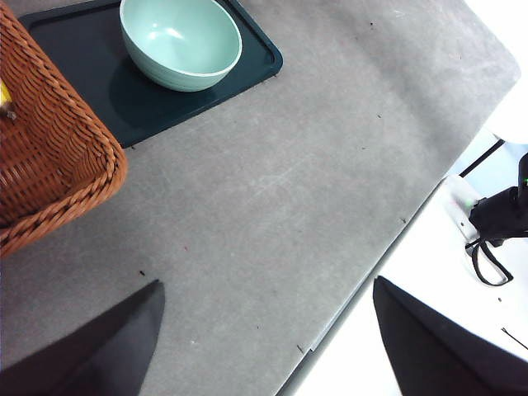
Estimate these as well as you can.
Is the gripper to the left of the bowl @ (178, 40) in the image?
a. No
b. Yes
a. No
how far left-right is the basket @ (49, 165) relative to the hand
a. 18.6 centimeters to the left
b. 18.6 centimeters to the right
a. 18.6 centimeters to the left
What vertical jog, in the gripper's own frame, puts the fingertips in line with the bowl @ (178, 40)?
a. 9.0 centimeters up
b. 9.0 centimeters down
a. 9.0 centimeters up
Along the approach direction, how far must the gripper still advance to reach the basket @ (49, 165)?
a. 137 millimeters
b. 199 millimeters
b. 199 millimeters
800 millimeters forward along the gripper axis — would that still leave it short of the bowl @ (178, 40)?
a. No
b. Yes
a. No
